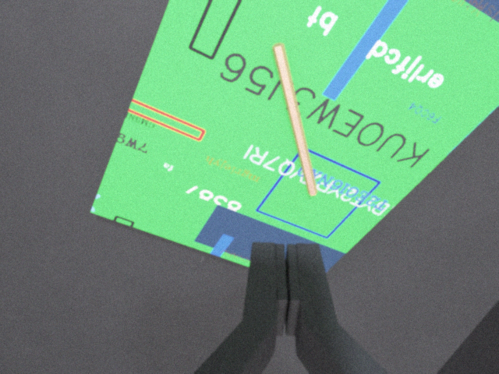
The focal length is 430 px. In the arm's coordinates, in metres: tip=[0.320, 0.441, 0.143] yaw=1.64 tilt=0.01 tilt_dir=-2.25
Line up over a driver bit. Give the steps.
Driver bit: at (294, 115)
Going straight down, the gripper lands at: (277, 115)
Error right in the image ≈ 0.007 m
Error up in the image ≈ 0.003 m
Image right, in the arm's axes = (cos(yaw), sin(yaw)) = (cos(1.64), sin(1.64)) = (-0.069, 0.998)
Image up, in the arm's axes = (-sin(yaw), cos(yaw)) = (-0.998, -0.069)
Move = error right × image right + error up × image up = 0.007 × (-0.069, 0.998) + 0.003 × (-0.998, -0.069) = (-0.003, 0.007) m
Goal = tip + move = (0.320, 0.441) + (-0.003, 0.007) = (0.317, 0.448) m
Distance to move = √((-0.003)² + 0.007²) = 0.008 m
Lined up already (within 0.02 m)? 0.008 < 0.02, so yes
